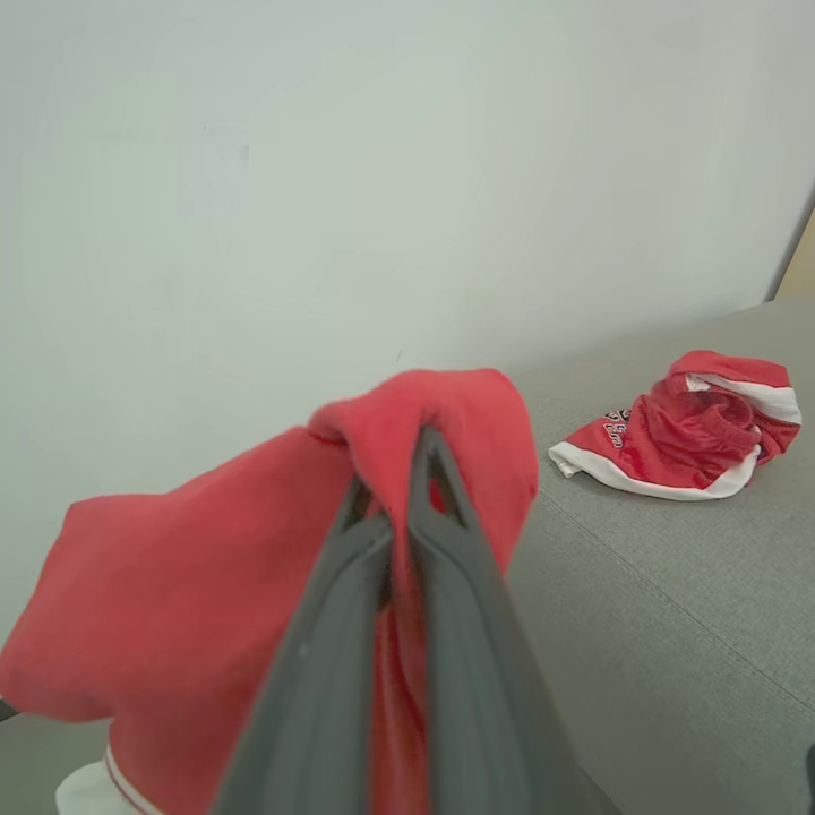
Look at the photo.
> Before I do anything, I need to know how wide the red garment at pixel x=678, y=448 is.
12.8 centimeters
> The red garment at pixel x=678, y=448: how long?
21.4 centimeters
